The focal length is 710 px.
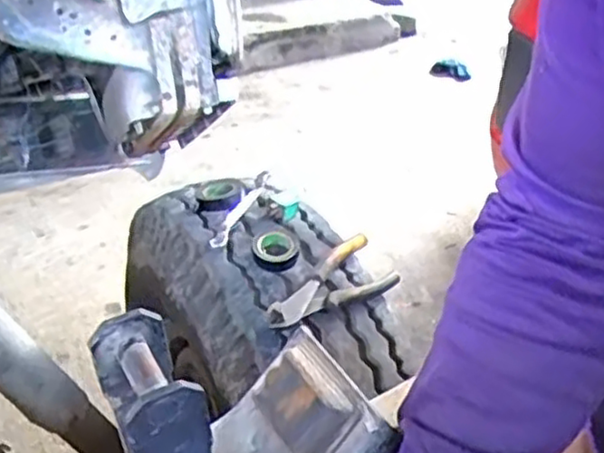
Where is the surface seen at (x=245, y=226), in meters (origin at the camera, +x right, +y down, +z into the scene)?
(-0.062, 0.000, 0.784)

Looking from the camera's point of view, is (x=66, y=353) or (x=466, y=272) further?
(x=66, y=353)

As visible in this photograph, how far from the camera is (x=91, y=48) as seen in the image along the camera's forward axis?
103.1 centimetres

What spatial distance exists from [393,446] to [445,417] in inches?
1.62

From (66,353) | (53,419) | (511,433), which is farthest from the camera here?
(66,353)

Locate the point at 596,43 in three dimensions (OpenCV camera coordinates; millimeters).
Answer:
(114, -71, 270)

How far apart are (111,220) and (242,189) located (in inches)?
42.72

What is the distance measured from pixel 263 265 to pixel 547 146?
1.477 ft

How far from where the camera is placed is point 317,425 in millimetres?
367

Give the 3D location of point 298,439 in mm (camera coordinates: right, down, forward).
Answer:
(-2, 111, 367)

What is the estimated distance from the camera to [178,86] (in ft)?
3.457

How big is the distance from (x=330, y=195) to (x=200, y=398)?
6.470 ft

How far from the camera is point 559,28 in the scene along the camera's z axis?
0.290m

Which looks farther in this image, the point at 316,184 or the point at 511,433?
the point at 316,184

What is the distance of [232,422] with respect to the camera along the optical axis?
41.9 centimetres

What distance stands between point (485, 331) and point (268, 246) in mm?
427

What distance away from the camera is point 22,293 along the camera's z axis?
1624 millimetres

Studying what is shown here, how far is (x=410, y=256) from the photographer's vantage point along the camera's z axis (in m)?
1.939

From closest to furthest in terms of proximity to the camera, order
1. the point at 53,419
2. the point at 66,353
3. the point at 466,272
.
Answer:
the point at 466,272, the point at 53,419, the point at 66,353

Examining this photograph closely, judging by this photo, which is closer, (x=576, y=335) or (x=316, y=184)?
(x=576, y=335)

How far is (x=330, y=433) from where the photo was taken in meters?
0.367

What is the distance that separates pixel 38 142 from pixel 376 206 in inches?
48.81

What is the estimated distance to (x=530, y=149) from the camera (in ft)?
1.127
